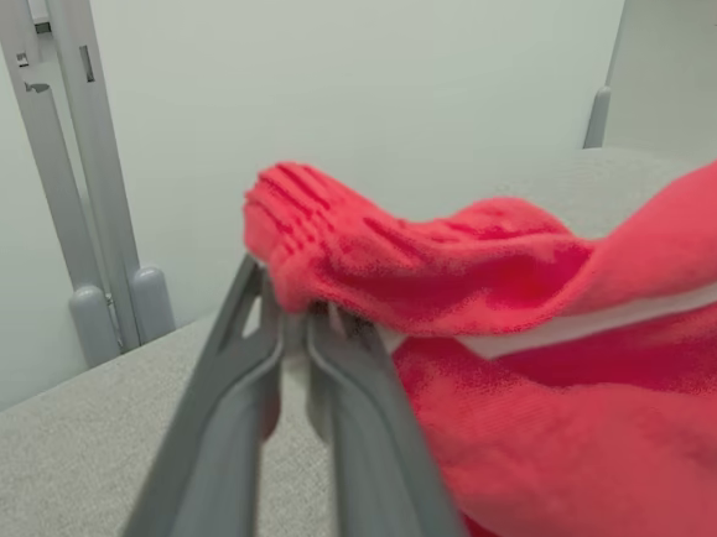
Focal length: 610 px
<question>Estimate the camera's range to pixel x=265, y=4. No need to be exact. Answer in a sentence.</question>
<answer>Pixel x=265, y=4 sits about 632 mm away.</answer>
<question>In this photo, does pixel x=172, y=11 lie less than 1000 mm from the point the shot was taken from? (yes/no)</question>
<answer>yes</answer>
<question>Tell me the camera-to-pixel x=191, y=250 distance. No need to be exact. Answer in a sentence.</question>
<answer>The camera is 721 mm from pixel x=191, y=250.</answer>
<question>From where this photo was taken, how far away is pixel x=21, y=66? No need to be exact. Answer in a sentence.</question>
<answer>Pixel x=21, y=66 sits about 503 mm away.</answer>
